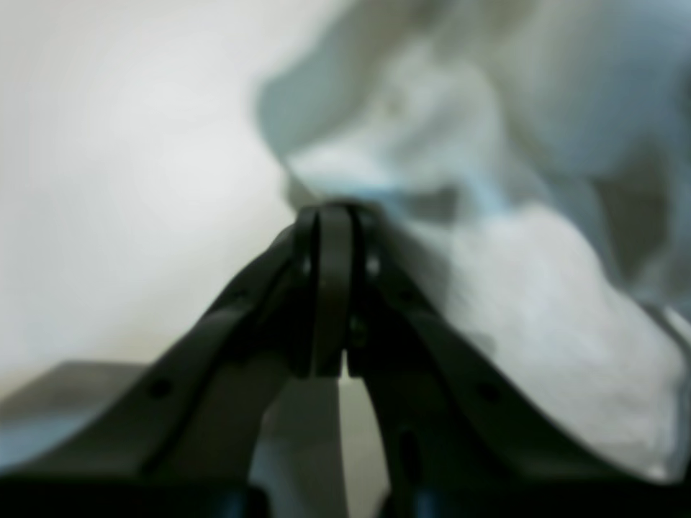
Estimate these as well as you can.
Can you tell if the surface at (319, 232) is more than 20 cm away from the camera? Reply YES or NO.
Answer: NO
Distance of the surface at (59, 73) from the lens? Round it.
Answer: 10 cm
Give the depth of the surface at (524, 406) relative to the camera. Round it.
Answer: 6 cm
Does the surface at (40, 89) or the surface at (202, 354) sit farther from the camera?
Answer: the surface at (40, 89)
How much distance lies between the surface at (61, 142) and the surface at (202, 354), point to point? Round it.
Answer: 7 cm
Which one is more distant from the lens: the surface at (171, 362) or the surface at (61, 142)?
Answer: the surface at (61, 142)
